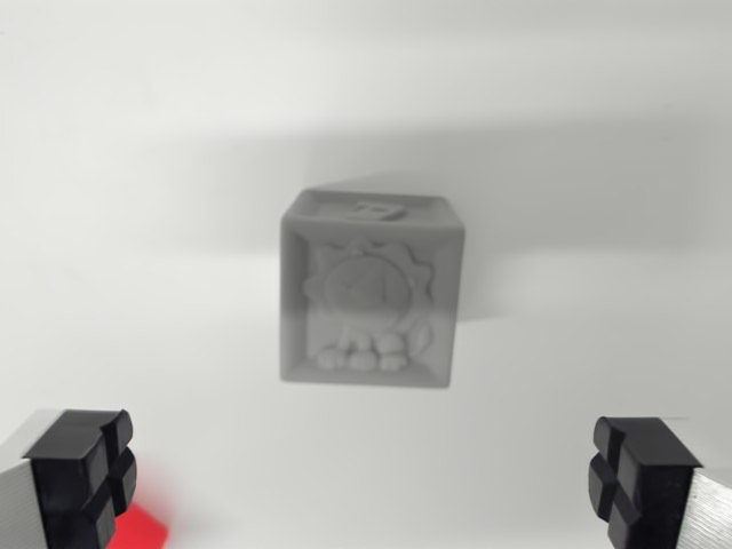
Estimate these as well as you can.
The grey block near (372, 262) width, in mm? The real-world width of the grey block near (372, 262) is close to 54 mm.
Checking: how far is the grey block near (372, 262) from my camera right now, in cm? From the lens, the grey block near (372, 262) is about 17.5 cm away.
